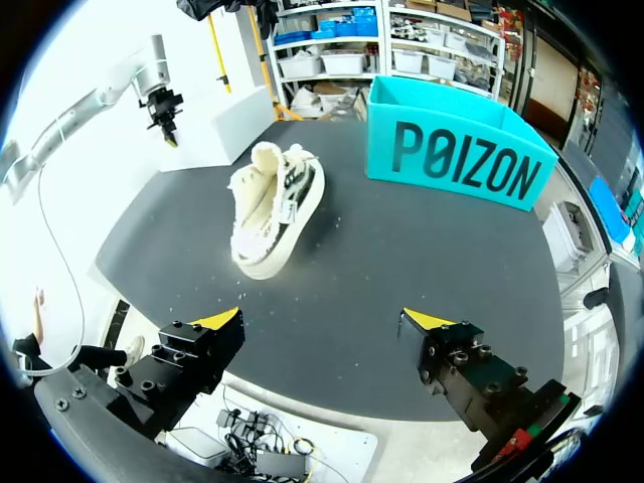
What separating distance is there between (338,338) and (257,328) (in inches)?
4.17

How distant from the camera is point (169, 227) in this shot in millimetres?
393

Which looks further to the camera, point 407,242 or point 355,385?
point 407,242

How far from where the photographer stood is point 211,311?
0.270 meters

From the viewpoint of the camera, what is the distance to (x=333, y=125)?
0.571 m

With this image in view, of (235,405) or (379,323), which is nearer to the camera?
(379,323)

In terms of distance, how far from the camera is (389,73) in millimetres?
1523

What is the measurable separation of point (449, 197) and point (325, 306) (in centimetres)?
30.2

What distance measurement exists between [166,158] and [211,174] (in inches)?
9.40

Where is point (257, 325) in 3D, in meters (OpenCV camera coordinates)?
(-0.085, 0.114, 0.254)

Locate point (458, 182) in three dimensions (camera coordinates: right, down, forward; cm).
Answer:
(25.9, -10.6, 33.3)

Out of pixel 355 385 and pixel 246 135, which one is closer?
pixel 355 385

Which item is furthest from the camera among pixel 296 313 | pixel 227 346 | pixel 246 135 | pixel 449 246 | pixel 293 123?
pixel 293 123

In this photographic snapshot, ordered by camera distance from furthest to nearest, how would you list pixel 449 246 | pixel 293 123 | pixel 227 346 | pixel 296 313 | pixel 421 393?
pixel 293 123 > pixel 449 246 > pixel 296 313 > pixel 421 393 > pixel 227 346

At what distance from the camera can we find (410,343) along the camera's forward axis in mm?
92

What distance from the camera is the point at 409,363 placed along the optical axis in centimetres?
20.3

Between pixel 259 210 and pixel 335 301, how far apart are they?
6.99 inches

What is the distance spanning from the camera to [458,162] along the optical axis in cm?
30.2

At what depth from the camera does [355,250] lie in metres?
0.307

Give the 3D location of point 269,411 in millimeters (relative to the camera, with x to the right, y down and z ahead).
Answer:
(-209, 688, 622)

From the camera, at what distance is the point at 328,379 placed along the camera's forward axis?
206 mm

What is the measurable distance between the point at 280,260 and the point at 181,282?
19.3 cm

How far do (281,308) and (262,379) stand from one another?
0.099 metres
